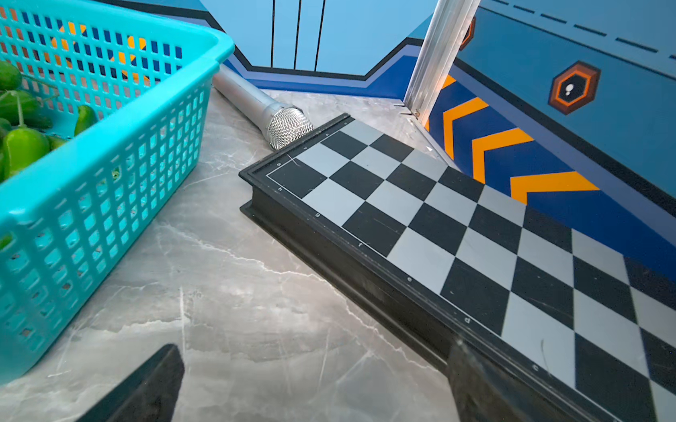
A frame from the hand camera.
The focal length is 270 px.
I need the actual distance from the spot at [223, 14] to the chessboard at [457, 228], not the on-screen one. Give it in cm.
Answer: around 40.1 cm
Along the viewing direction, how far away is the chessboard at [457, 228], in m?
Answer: around 0.215 m
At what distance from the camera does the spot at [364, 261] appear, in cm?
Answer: around 17.4 cm
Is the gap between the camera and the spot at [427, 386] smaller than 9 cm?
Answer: no
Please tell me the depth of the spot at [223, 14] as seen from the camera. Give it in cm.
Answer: around 36.5 cm
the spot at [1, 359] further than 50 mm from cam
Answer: yes
